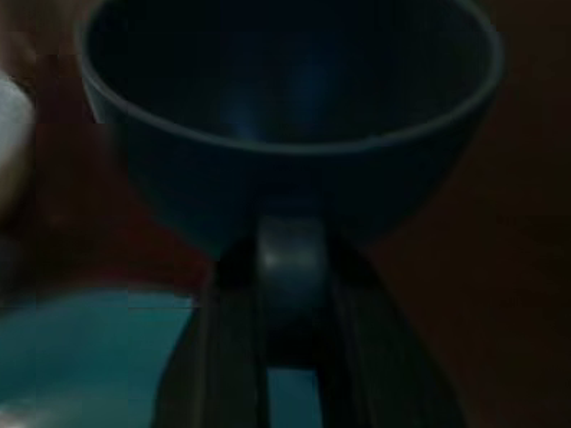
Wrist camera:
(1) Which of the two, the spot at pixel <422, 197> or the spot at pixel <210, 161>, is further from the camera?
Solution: The spot at pixel <422, 197>.
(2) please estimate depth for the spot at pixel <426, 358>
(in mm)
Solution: About 79 mm.
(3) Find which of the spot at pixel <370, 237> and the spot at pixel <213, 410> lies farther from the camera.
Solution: The spot at pixel <370, 237>.
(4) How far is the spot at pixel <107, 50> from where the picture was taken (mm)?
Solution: About 129 mm.
